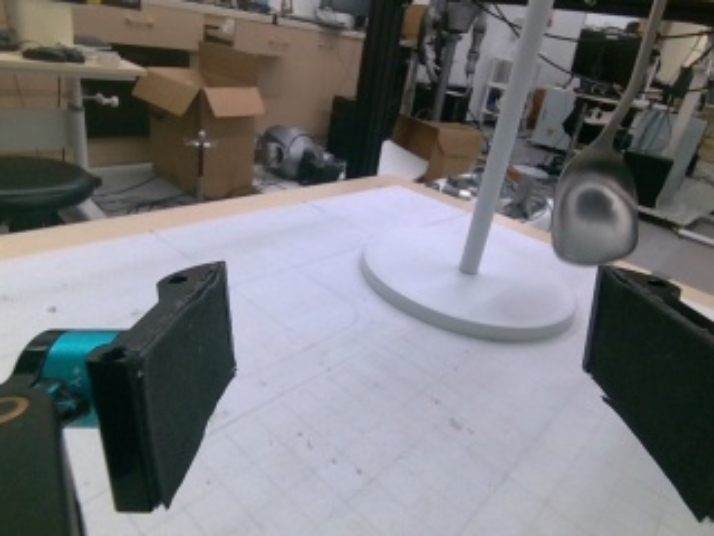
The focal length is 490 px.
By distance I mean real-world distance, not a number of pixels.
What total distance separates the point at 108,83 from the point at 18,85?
1.869 ft

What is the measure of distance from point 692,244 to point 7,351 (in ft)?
11.48

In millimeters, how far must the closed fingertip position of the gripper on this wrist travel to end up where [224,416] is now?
196

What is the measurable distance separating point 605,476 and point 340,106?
331.4cm

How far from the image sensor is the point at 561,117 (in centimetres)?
417.1

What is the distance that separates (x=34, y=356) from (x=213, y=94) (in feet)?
7.20

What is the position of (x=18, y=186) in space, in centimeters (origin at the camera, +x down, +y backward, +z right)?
(-17.4, -103.5, -72.3)

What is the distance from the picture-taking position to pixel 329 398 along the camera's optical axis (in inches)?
11.77

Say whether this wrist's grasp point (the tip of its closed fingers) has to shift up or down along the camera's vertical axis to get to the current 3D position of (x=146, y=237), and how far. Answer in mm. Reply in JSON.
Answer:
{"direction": "up", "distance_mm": 36}

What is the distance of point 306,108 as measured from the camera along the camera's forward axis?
10.688 feet

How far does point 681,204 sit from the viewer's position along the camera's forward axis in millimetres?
3542

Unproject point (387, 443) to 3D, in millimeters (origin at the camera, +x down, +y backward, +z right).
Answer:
(99, -272, 17)

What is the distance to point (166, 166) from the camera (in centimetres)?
242.9

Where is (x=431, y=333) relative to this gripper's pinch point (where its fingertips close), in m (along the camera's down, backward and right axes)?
(0.045, -0.269, 0.048)

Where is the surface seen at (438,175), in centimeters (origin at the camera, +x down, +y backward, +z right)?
(-54.0, -282.4, 47.6)

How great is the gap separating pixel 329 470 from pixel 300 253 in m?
0.26

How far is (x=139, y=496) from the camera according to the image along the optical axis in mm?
68

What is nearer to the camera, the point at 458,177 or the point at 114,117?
the point at 114,117

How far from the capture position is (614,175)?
0.32 meters

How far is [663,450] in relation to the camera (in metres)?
0.08

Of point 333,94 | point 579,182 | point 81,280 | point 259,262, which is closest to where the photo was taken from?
point 579,182

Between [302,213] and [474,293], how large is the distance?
241 mm

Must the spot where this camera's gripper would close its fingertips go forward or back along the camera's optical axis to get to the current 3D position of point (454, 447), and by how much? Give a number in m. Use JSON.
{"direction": "forward", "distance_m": 0.163}

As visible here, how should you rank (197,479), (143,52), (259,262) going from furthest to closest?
(143,52), (259,262), (197,479)

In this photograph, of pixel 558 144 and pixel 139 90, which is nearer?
pixel 139 90

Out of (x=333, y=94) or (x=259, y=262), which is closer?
(x=259, y=262)

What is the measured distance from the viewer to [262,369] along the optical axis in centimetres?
31.4
